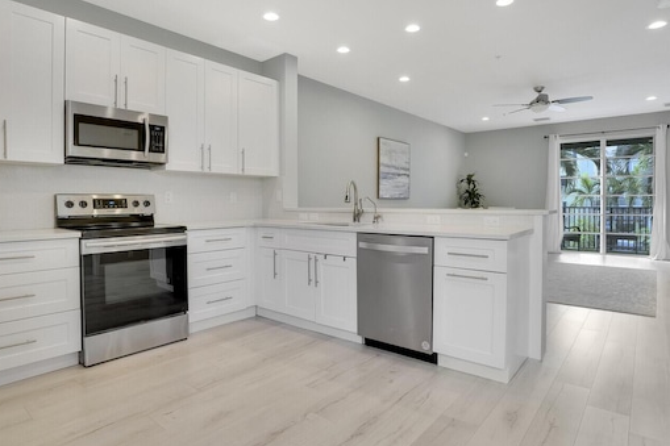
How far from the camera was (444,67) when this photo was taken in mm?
4809

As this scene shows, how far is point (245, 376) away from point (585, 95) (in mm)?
6370

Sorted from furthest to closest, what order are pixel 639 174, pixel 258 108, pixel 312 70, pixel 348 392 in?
pixel 639 174
pixel 312 70
pixel 258 108
pixel 348 392

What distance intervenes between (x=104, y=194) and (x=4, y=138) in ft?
2.65

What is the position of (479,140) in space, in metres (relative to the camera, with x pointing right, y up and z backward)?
(3.49, 2.01, -9.39)

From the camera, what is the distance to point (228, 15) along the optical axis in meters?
3.37

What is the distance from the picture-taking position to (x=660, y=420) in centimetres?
207

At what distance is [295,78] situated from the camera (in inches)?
174

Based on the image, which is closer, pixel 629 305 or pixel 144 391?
pixel 144 391

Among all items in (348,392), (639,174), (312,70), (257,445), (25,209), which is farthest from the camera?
(639,174)

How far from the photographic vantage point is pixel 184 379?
8.48 feet

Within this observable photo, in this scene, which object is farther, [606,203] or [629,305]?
[606,203]

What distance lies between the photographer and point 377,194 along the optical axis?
6.51 m

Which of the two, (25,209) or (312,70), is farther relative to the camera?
(312,70)

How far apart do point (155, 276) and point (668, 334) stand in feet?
13.8

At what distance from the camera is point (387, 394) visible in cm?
238

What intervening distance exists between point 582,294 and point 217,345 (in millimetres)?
4155

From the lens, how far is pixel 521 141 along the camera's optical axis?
8.73 metres

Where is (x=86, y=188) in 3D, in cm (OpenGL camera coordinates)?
(-201, 28, -320)

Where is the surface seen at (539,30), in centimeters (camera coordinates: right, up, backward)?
(197, 185, -370)

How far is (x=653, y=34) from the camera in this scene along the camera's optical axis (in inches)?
148

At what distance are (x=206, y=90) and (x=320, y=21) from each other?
124 centimetres

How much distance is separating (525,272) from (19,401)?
326cm
